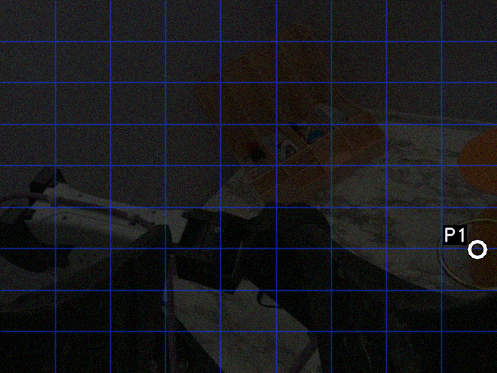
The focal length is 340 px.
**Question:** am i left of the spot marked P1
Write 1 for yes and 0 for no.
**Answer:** 1

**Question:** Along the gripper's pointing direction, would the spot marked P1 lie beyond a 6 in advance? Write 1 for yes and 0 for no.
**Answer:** 0

